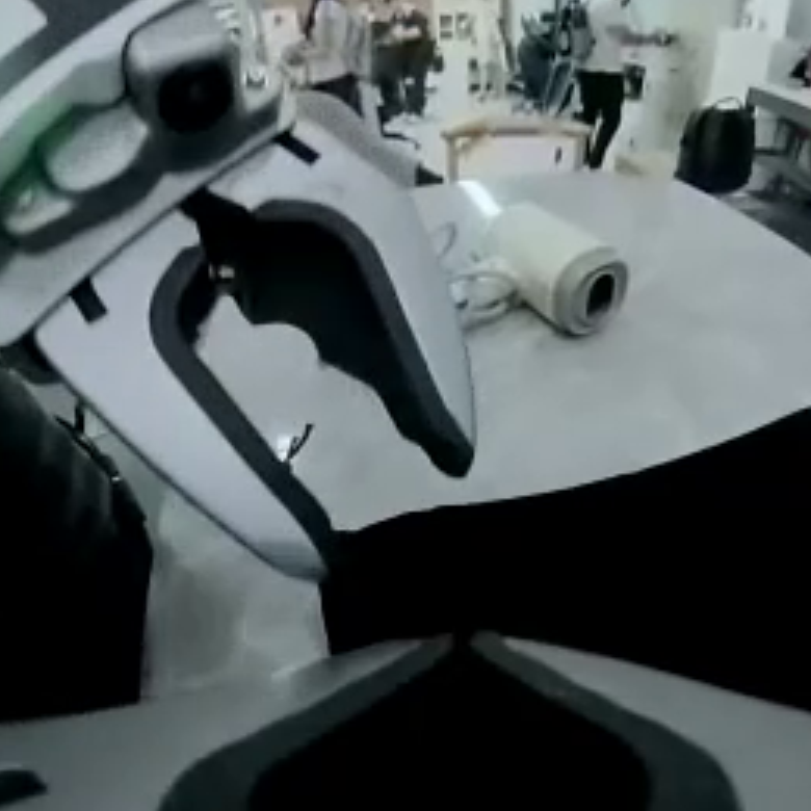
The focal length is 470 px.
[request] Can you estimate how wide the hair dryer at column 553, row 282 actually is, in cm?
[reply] Looks like 7 centimetres.
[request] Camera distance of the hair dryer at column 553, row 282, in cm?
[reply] The depth is 34 centimetres.
